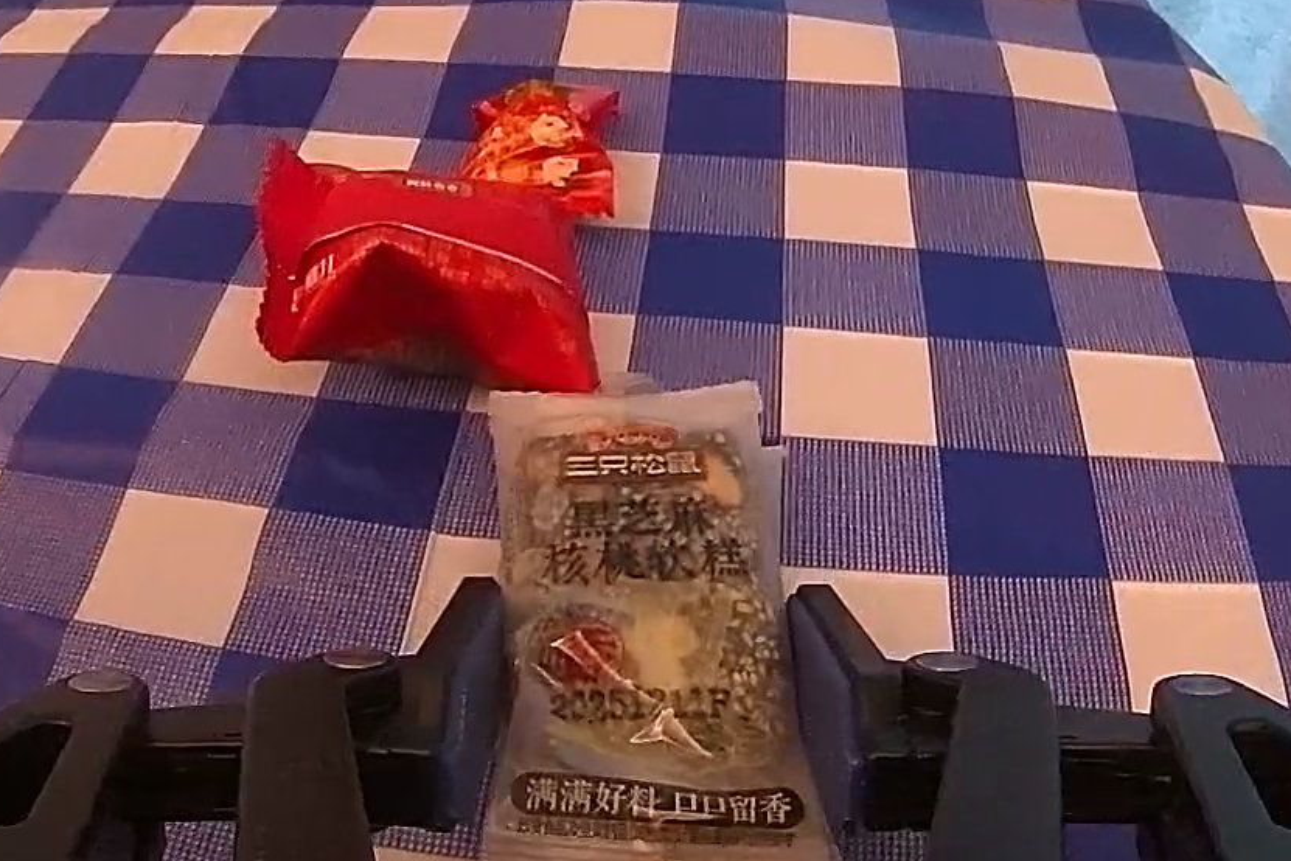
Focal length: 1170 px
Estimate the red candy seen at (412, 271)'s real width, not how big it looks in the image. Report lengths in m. Something like 0.033 m.
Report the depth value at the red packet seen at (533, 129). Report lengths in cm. Close to 23.9 cm.
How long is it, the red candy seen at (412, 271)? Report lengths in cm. Probably 5.5 cm.
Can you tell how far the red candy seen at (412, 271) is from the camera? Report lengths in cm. The depth is 18.8 cm.
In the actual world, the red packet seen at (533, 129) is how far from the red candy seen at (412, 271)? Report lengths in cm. That's roughly 6.2 cm.
